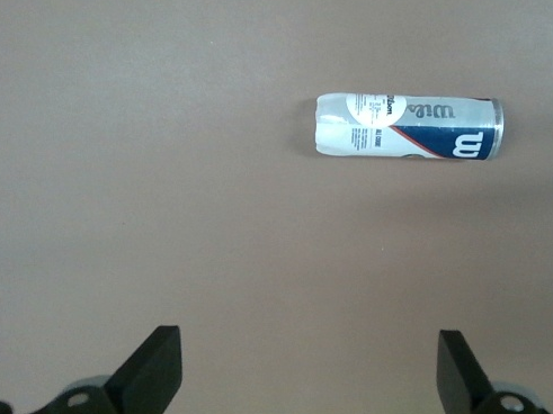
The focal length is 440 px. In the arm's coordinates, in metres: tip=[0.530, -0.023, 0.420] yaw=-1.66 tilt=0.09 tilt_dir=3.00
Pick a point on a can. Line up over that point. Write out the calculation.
Can: pixel (358, 124)
Where the gripper would land: (331, 181)
Offset right in the picture ≈ 0.033 m
Offset up in the picture ≈ 0.077 m
Picture right, in the arm's axes = (cos(yaw), sin(yaw)) = (cos(-1.66), sin(-1.66)) = (-0.089, -0.996)
Picture up, in the arm's axes = (-sin(yaw), cos(yaw)) = (0.996, -0.089)
Move = offset right * picture right + offset up * picture up = 0.033 * (-0.089, -0.996) + 0.077 * (0.996, -0.089) = (0.074, -0.040) m
Target = tip + move = (0.530, -0.023) + (0.074, -0.040) = (0.604, -0.063) m
Distance to move = sqrt(0.074^2 + (-0.040)^2) = 0.084 m
Lined up before moving (within 0.02 m)? 0.084 >= 0.02, so no
